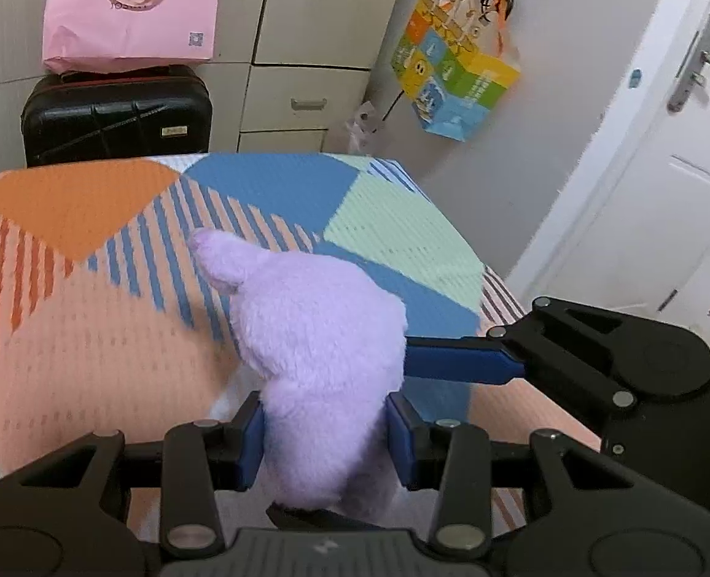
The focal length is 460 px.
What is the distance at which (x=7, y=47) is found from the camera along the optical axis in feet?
1.99

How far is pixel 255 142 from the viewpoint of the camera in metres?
1.14

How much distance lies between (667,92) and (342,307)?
0.83 m

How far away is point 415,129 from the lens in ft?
3.49

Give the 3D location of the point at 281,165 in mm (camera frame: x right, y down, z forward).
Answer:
(-62, -106, 382)

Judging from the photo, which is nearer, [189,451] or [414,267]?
[189,451]

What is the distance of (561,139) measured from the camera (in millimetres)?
717

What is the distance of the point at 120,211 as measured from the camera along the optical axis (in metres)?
0.28

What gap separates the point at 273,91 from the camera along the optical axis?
104.5cm

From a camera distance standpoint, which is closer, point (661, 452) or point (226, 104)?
point (661, 452)

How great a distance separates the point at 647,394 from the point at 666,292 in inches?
58.34

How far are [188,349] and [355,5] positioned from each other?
1040 mm

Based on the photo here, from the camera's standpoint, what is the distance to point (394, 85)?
43.02 inches

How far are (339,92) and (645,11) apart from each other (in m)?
0.82

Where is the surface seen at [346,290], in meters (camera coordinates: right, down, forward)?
(-0.003, 0.000, 0.169)

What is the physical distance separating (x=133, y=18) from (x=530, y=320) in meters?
0.80

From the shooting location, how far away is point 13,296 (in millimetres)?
209

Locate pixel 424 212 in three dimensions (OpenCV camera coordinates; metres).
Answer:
(0.061, -0.066, 0.395)

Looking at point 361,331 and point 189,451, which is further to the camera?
point 361,331

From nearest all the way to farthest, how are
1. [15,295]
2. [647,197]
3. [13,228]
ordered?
[15,295] < [13,228] < [647,197]

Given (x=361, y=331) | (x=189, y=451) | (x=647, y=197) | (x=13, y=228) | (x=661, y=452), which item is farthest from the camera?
(x=647, y=197)

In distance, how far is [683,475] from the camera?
0.10 metres

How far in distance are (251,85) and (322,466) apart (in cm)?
105.5
